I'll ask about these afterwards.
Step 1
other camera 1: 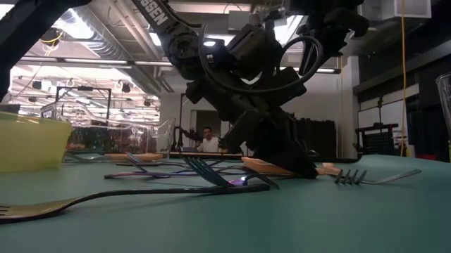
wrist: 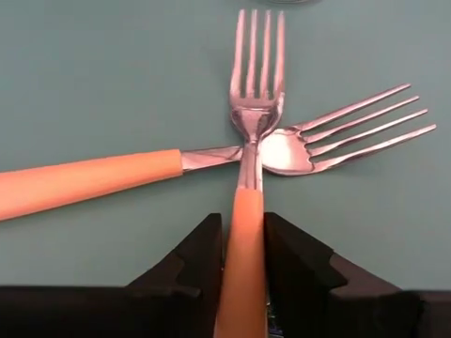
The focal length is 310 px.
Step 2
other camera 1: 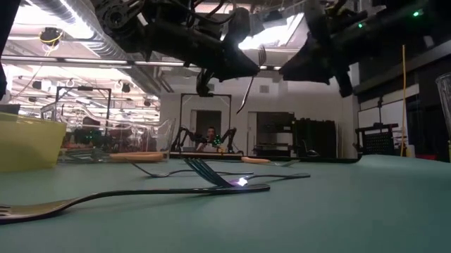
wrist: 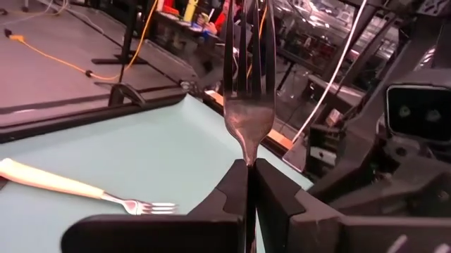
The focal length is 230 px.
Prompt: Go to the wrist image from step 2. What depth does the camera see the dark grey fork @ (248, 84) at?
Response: 0.110 m

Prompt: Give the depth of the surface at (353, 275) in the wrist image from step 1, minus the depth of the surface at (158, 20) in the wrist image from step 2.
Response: -1.902 m

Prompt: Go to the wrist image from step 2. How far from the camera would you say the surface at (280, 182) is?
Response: 0.079 m

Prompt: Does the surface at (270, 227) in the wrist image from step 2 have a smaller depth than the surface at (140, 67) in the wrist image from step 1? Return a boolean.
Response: True

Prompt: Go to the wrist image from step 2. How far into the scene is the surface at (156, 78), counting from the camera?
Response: 2.692 m

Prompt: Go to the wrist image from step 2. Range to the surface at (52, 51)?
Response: 2.242 m

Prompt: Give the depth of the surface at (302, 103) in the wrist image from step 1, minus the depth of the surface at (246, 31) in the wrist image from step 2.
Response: 0.023 m

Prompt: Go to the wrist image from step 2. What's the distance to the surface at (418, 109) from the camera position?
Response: 0.165 m

